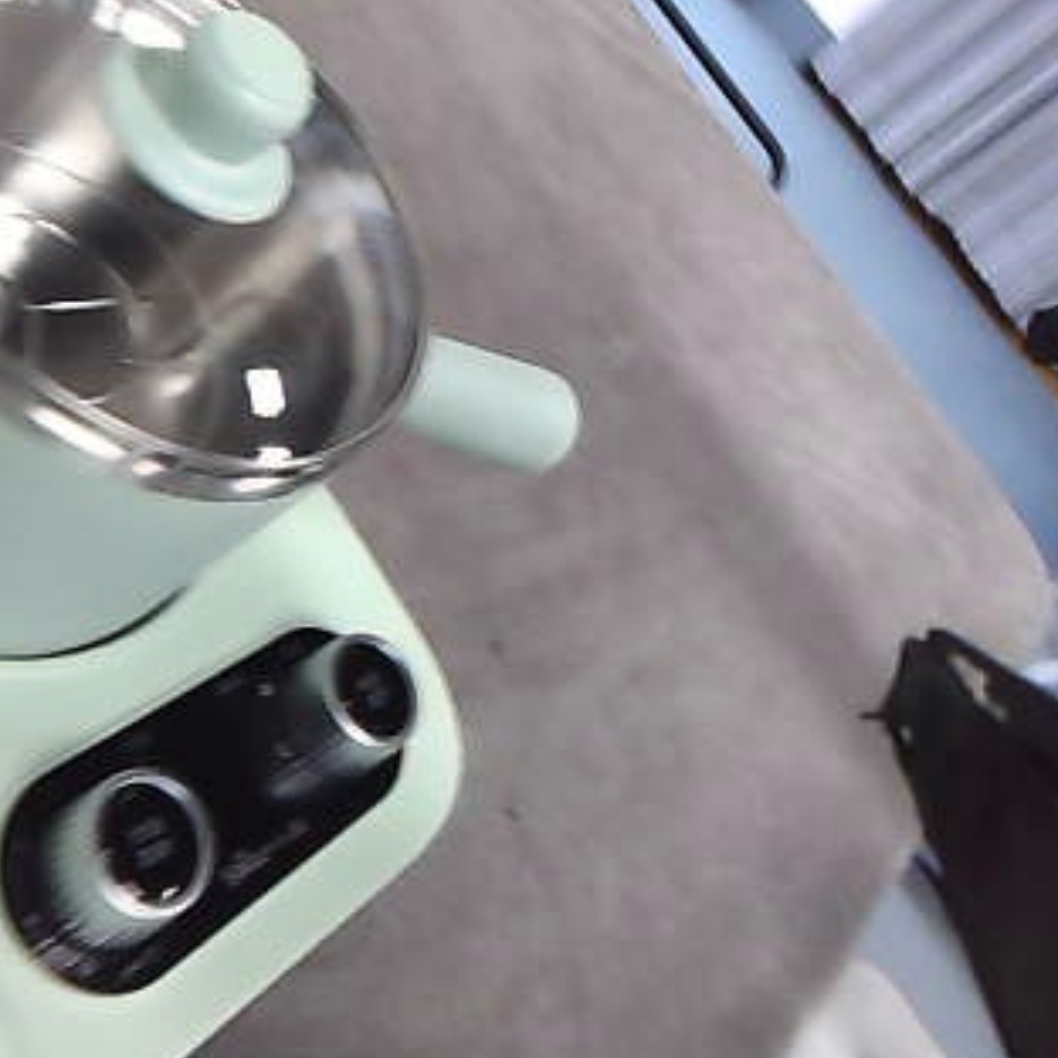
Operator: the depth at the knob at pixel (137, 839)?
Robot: 33.2 cm
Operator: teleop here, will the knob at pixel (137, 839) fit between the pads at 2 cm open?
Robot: No
